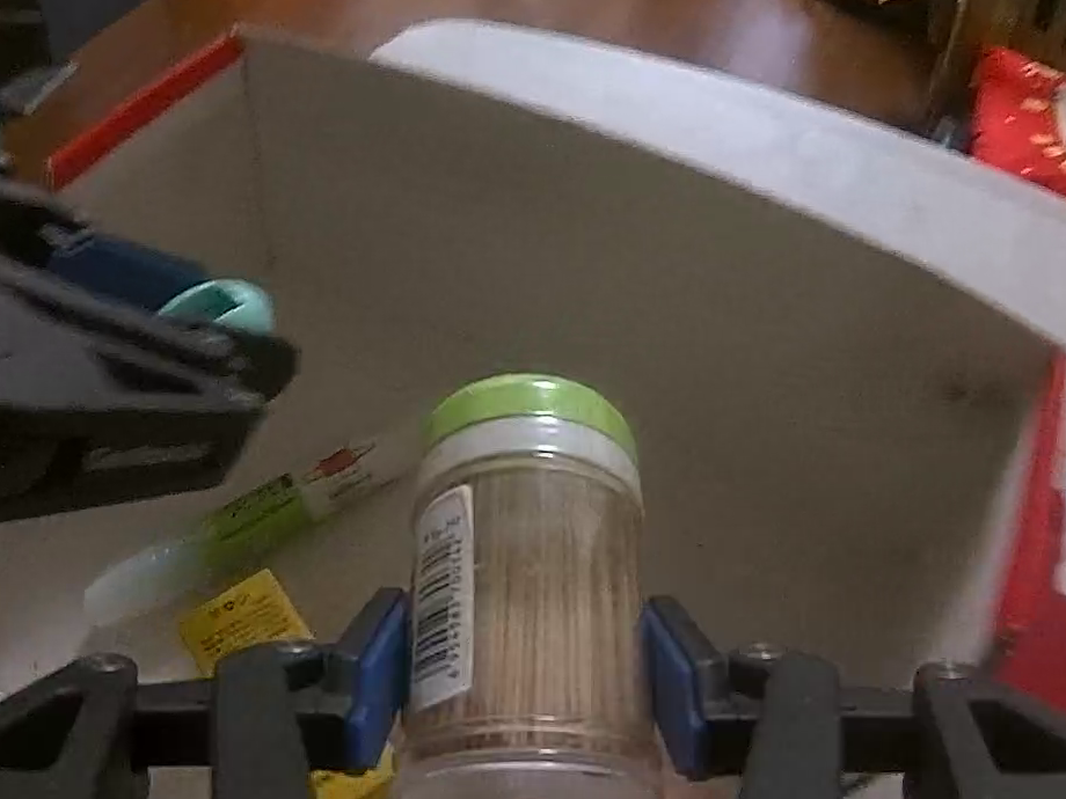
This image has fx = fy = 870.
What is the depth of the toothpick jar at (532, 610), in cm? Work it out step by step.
True size ≈ 3.4 cm
Endpoints: (410, 610), (641, 610)
Size in pixels = 641 - 410 = 231 px
Distance = focal length × true size / size in pixels = 870 × 3.4 / 231 = 12.8 cm
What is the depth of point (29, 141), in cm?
157.9
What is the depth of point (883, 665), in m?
0.229
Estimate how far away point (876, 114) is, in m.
1.762
